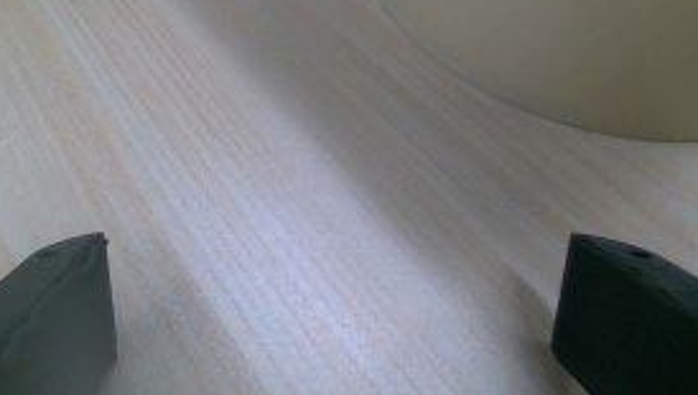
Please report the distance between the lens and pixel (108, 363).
About 91 millimeters.

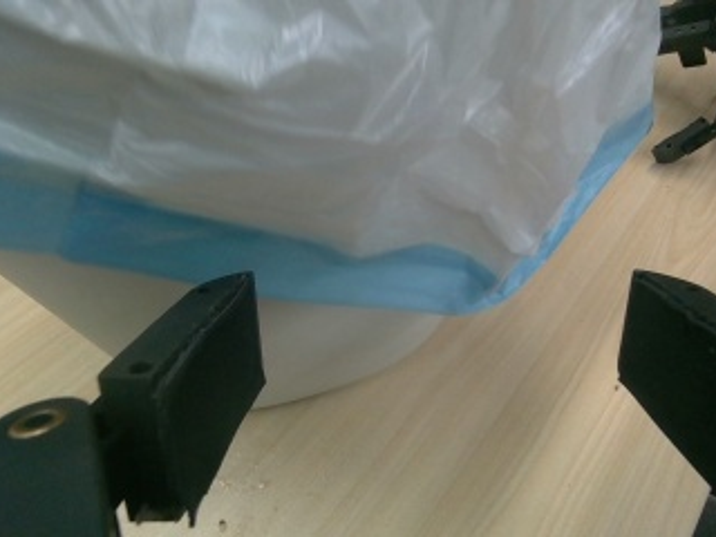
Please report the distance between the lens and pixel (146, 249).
About 110 millimeters.

